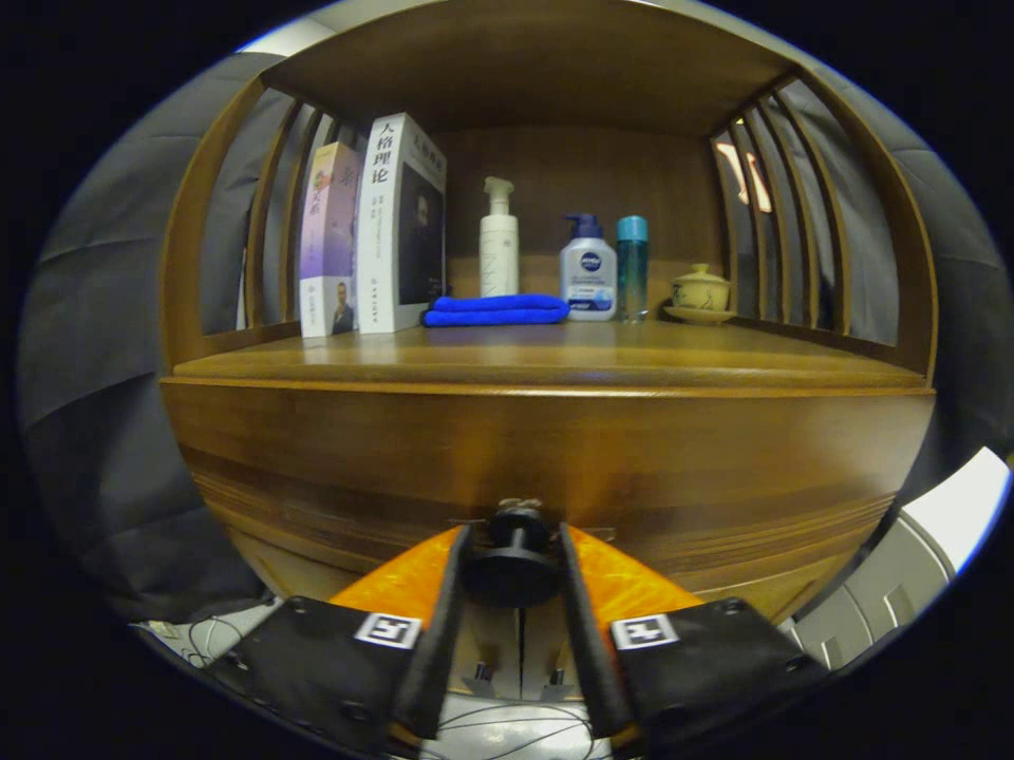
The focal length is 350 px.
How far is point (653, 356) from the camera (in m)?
0.158
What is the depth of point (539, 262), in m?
0.443
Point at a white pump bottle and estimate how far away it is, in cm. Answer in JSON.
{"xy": [499, 244], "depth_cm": 34.5}
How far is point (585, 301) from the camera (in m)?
0.352
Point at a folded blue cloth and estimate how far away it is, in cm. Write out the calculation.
Location: (494, 305)
Endpoints: (423, 312), (569, 308)
Span in pixels = sqrt((569 - 423)^2 + (312 - 308)^2) = 146 px
Real span: about 13.7 cm
Depth = focal length * real span / span in pixels = 350 * 13.7 / 146 = 32.8 cm
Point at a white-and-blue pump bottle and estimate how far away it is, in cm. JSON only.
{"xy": [589, 269], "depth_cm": 33.9}
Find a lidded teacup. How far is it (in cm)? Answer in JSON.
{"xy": [700, 290], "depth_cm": 34.4}
